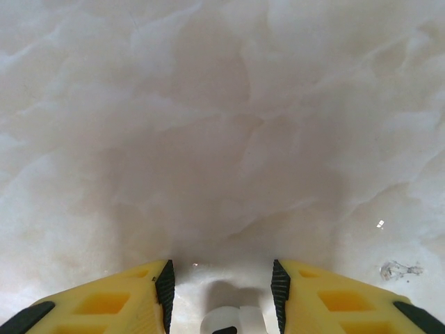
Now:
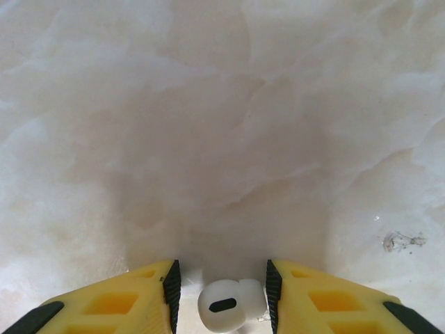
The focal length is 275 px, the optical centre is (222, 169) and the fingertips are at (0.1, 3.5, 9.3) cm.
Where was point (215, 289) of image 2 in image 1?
[216, 315]
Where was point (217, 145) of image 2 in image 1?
[218, 180]
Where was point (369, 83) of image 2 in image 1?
[365, 122]
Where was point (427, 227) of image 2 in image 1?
[423, 257]
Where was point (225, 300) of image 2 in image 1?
[226, 328]
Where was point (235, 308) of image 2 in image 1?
out of view
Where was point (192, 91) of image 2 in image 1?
[193, 130]
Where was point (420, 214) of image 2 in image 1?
[416, 245]
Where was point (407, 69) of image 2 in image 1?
[402, 108]
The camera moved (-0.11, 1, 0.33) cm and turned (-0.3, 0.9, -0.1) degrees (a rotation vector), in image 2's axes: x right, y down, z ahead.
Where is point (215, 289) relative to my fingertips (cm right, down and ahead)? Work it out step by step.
In image 1: (216, 315)
Lens distortion: small
Corrected for the turn = (216, 315) rotated by (0.3, -0.9, 0.1) degrees = (211, 313)
Parallax in y = 313 - 289 = 24 px
Pixels from centre = 313 - 169 = 144 px
Depth = (focal length * move down - pixels from centre * move ahead) / parallax = (275 * 1 - 144 * 0.33) / 24 = (275 - 47.52) / 24 = 227.48 / 24 = 9.5 cm
Right of the camera = (x - centre x) * depth / focal length = (215 - 222) * 9.5 / 275 = -0.2 cm
Down from the camera = (y - centre y) * depth / focal length = (289 - 169) * 9.5 / 275 = 4.1 cm
From the fingertips = (right, down, depth) - fingertips = (-0.2, 4.1, 9.5) - (0.1, 3.5, 9.3) = (-0.3, 0.6, 0.2) cm
Is that point where the fingertips would close? yes
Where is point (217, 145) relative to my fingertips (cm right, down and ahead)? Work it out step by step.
In image 1: (218, 180)
Lens distortion: small
Corrected for the turn = (218, 180) rotated by (0.3, -0.9, 0.1) degrees = (214, 179)
Parallax in y = 179 - 145 = 34 px
Pixels from centre = 179 - 169 = 10 px
Depth = (focal length * move down - pixels from centre * move ahead) / parallax = (275 * 1 - 10 * 0.33) / 34 = (275 - 3.3) / 34 = 271.7 / 34 = 8.0 cm
Right of the camera = (x - centre x) * depth / focal length = (217 - 222) * 8.0 / 275 = -0.1 cm
Down from the camera = (y - centre y) * depth / focal length = (145 - 169) * 8.0 / 275 = -0.7 cm
From the fingertips = (right, down, depth) - fingertips = (-0.1, -0.7, 8.0) - (0.1, 3.5, 9.3) = (-0.2, -4.2, -1.3) cm
Is that point where the fingertips would close? no
